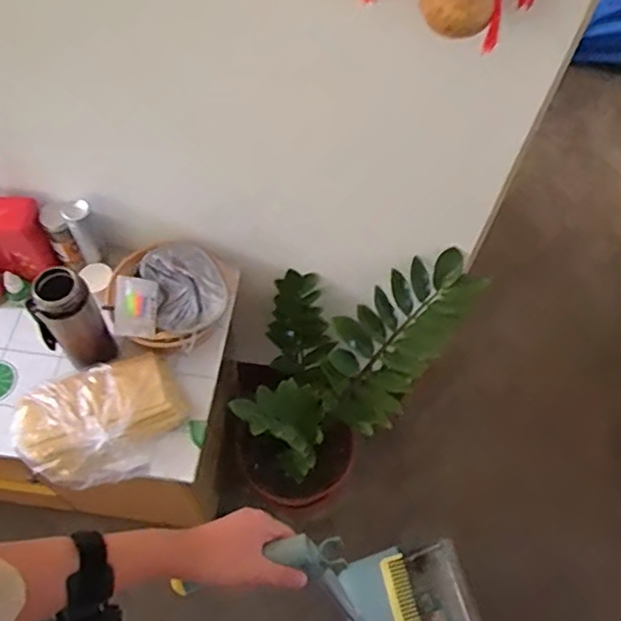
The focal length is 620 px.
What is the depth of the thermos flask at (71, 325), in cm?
96.7
